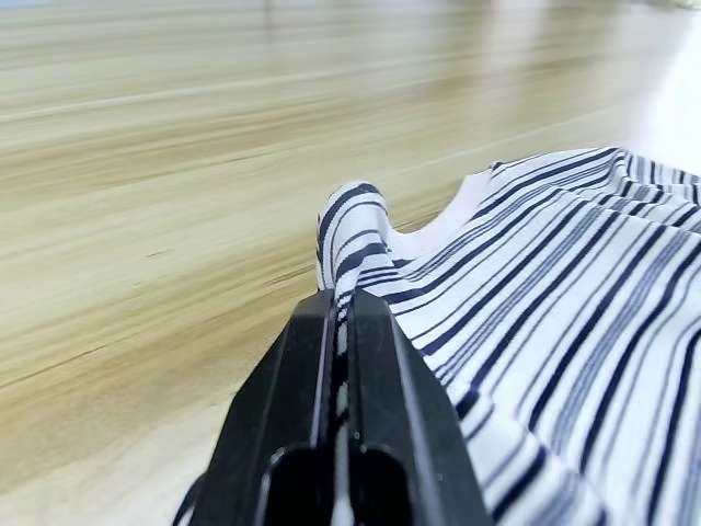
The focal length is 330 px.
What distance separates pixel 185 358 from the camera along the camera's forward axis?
0.12 meters

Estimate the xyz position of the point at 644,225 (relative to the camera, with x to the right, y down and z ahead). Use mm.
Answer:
(140, -27, 159)

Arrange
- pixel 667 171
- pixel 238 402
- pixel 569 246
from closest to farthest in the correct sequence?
pixel 238 402
pixel 569 246
pixel 667 171

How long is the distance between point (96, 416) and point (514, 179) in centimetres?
21.4

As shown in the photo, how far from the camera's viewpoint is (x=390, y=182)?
204 mm

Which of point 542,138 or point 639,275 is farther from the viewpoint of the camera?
point 542,138

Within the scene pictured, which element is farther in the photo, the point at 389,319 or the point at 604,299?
the point at 604,299

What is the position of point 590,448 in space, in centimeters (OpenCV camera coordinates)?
(7.2, 5.1, 10.1)

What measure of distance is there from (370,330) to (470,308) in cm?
6.3

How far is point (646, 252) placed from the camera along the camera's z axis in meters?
0.15

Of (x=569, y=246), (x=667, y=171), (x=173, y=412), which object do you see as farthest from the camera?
(x=667, y=171)

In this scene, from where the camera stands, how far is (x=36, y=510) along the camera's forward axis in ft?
0.30

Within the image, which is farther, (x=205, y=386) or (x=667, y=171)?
(x=667, y=171)

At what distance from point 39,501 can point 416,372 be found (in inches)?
4.50

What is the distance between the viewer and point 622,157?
0.735 feet

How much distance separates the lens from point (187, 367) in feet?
0.37

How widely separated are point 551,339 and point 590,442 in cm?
3.3

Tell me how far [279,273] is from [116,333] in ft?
0.21

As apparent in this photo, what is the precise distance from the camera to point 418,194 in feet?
0.64

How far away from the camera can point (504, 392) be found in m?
0.10

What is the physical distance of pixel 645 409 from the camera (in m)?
0.11

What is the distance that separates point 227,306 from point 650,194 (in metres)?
0.24

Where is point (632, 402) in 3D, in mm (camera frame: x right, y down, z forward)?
(93, 40, 110)
